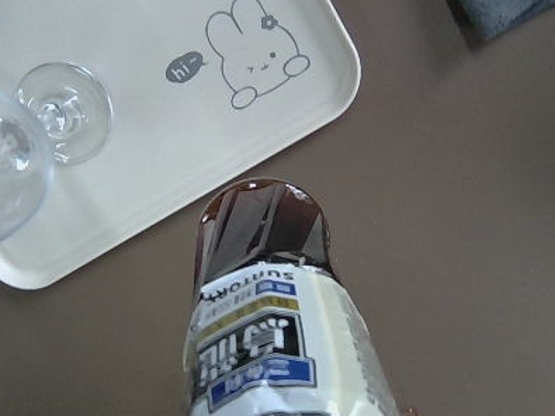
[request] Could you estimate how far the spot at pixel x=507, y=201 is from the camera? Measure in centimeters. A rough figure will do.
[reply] 47 cm
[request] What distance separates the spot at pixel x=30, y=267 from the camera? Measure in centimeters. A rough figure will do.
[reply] 48 cm
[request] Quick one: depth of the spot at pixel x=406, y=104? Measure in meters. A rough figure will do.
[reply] 0.45 m
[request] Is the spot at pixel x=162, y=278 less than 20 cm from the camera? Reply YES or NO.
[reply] NO
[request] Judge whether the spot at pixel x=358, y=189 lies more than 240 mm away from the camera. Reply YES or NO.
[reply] YES
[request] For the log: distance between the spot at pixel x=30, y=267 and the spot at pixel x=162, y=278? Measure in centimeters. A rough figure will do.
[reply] 10 cm
